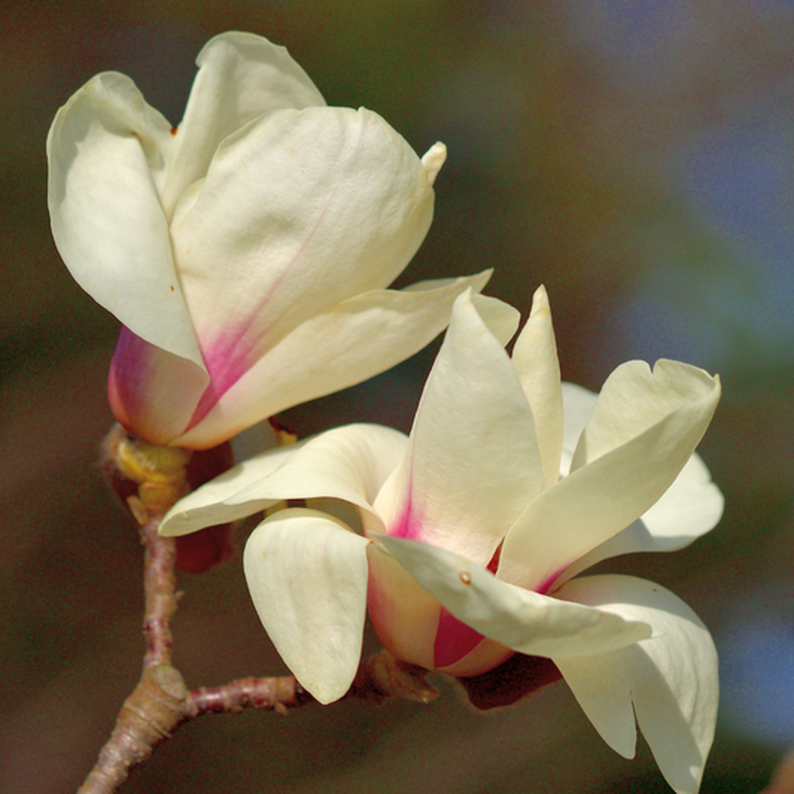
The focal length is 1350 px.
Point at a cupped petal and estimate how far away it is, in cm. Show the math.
Pixel: (337, 352)
Endpoints: (179, 441), (489, 274)
Size in the image = √((489 - 179)² + (441 - 274)²) = 352 px
True size ≈ 9.1 cm
Depth = focal length · true size / size in the image = 1350 · 9.1 / 352 = 34.9 cm
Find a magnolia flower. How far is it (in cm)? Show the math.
Pixel: (498, 535)
Endpoints: (185, 499), (712, 526)
Size in the image = √((712 - 185)² + (526 - 499)²) = 528 px
True size ≈ 11.8 cm
Depth = focal length · true size / size in the image = 1350 · 11.8 / 528 = 30.2 cm
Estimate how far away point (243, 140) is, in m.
0.335
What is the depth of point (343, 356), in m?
0.350
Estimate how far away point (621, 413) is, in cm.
30.7
